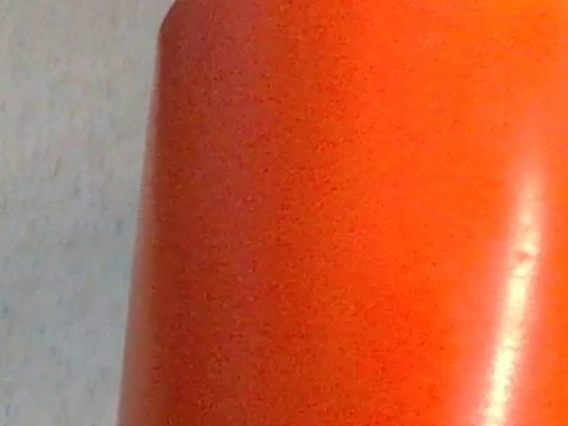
Question: The spot at [277, 411] and the spot at [76, 127]: which of them is farther from the lens?
Answer: the spot at [76, 127]

Question: What distance separates the orange pill bottle near [382, 226] from the camera? Roughly is fine.
Answer: 6 cm

Question: Let me know the depth of the spot at [18, 240]. Roughly is fine.
Answer: 37 cm

Question: What's farther from the viewpoint: the spot at [222, 304] or the spot at [125, 12]?
Answer: the spot at [125, 12]

Question: Would you say the spot at [28, 384] sits under 10 cm away from the camera? Return a boolean.
Answer: false

